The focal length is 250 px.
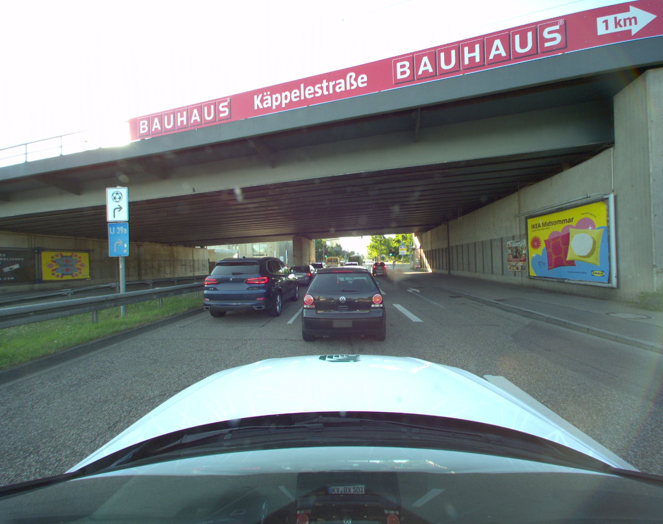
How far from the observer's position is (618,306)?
6524 mm

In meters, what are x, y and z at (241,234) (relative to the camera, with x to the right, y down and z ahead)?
(-11.03, -3.00, 28.92)

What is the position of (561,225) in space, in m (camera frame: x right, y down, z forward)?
(8.35, -1.30, 9.18)

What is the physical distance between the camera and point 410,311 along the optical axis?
7.70m

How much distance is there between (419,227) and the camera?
93.8ft

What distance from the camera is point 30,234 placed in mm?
20511

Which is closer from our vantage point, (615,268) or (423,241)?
(615,268)

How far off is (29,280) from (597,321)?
112ft

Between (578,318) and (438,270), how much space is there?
19.5m

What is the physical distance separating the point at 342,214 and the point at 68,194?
54.2 ft

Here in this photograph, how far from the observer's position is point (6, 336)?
4533mm

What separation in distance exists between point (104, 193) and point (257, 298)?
4.86m

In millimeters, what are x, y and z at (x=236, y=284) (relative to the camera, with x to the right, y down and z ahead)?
(-2608, 630, 6510)

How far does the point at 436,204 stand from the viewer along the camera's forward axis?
16.2m

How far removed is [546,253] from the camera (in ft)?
32.8

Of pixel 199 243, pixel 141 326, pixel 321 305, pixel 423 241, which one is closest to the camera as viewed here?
pixel 321 305

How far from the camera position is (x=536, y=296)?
28.4 feet

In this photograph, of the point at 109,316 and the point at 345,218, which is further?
the point at 345,218

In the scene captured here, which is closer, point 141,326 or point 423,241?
point 141,326

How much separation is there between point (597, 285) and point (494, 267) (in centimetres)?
630

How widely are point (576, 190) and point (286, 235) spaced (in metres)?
27.3

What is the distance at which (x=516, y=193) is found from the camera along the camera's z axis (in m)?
12.0

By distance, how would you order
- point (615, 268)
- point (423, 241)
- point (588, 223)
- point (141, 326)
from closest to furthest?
point (141, 326) → point (615, 268) → point (588, 223) → point (423, 241)
